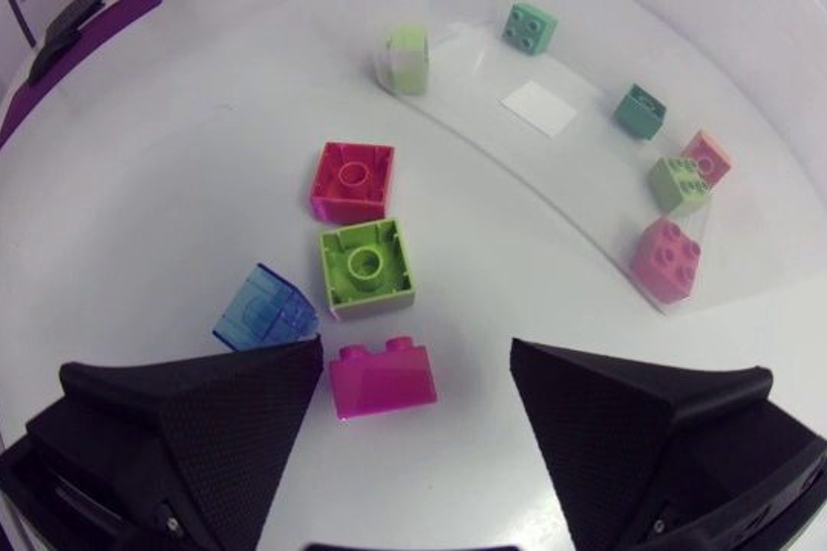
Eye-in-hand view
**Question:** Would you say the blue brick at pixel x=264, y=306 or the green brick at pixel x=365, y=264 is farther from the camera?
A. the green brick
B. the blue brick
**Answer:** A.

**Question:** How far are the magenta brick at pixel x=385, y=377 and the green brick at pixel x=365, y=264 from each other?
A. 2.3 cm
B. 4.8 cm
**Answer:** B.

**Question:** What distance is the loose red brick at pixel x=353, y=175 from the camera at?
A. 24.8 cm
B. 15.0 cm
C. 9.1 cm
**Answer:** B.

